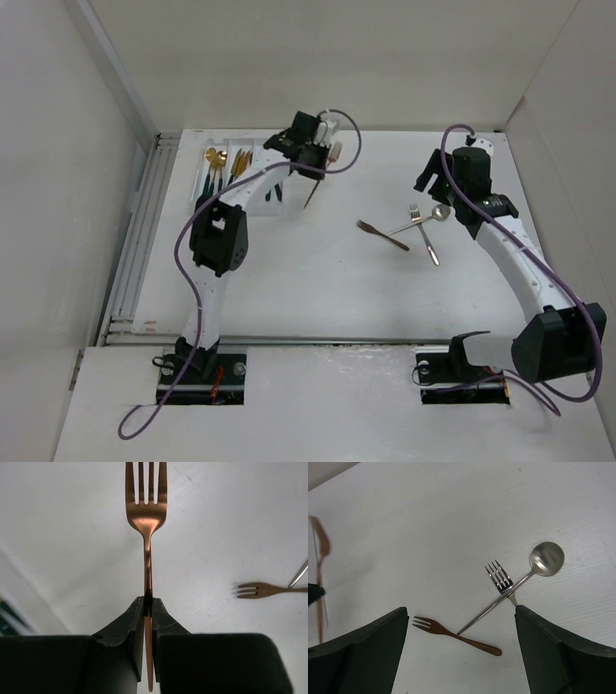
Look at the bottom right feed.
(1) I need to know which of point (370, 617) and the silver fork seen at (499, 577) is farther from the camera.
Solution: point (370, 617)
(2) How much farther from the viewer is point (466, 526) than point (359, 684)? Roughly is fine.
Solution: around 29 cm
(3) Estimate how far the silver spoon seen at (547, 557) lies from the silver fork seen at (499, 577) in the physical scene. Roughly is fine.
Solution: around 8 cm
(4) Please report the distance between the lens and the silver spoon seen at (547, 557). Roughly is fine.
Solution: around 30 cm
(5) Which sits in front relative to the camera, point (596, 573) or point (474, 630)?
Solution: point (596, 573)
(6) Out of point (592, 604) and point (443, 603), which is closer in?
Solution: point (592, 604)
